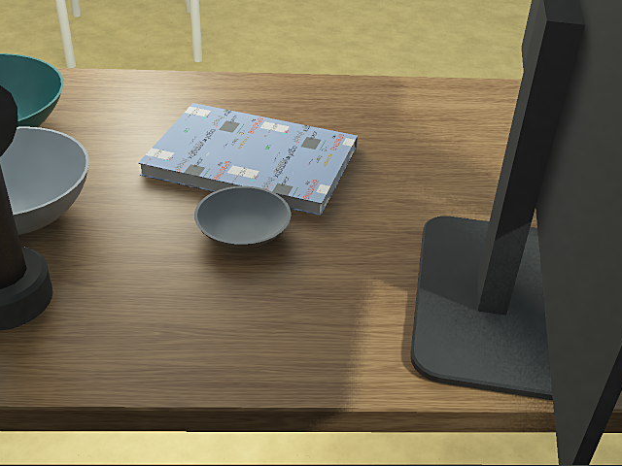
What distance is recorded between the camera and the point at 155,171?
0.838 metres

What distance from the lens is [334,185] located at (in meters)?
0.843

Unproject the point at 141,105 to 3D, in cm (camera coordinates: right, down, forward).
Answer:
(-21.1, -15.9, 96.6)

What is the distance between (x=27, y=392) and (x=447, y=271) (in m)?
0.379

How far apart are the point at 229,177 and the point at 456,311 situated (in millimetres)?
285

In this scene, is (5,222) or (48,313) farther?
(48,313)

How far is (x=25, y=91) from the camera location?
94.5 centimetres

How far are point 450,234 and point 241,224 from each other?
0.209 m

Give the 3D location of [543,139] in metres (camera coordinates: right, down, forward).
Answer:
(0.172, -0.069, 0.571)

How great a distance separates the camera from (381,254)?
75.6 centimetres

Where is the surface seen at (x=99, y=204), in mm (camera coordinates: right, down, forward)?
(-218, -30, 803)

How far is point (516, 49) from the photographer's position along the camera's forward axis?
256.3cm

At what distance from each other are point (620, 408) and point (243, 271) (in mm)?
346

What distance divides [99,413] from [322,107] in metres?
0.513

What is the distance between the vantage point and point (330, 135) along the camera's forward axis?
895 millimetres

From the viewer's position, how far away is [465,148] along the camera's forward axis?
916 mm

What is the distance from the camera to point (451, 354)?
0.643 m

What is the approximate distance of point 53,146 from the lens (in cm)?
81.3

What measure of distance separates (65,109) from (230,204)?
294 millimetres
